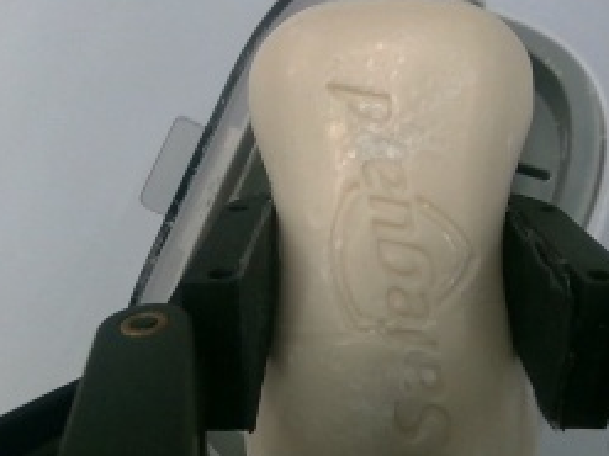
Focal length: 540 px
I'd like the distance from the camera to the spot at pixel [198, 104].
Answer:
0.191 metres
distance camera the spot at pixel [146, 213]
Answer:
0.188 metres
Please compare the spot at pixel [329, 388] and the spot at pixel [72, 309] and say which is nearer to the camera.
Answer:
the spot at pixel [329, 388]
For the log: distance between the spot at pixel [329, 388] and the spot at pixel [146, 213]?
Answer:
0.120 metres
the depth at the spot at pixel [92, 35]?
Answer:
0.204 metres
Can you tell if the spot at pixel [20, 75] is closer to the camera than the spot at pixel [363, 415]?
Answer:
no
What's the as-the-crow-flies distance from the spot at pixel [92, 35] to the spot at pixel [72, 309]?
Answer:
0.099 metres
